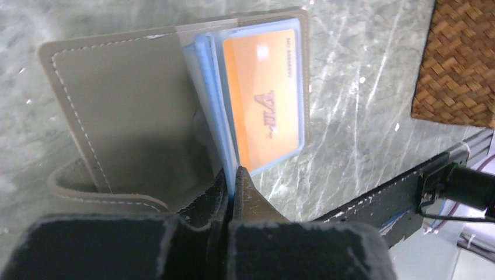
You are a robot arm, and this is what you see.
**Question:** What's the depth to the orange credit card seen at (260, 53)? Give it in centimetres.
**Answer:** about 15.3 centimetres

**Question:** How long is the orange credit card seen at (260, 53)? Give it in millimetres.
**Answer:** about 84 millimetres

